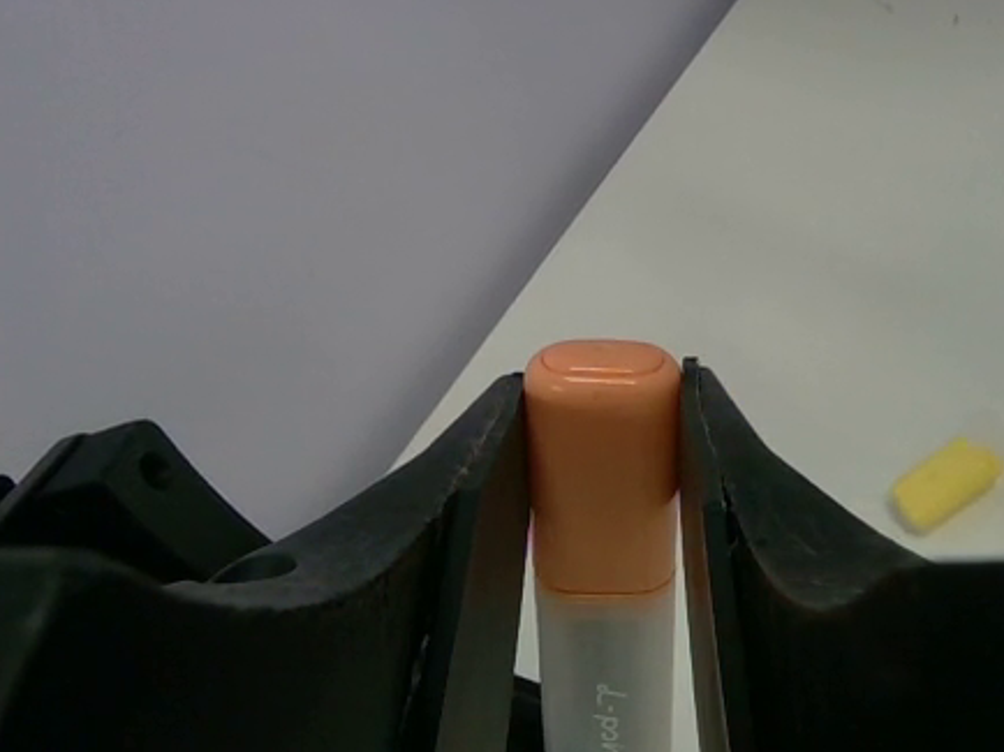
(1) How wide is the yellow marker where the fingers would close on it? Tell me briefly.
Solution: 1.0 inches wide.
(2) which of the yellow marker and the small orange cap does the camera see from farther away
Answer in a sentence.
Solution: The yellow marker is the farther one.
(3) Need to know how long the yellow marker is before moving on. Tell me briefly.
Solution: 1.8 inches or so.
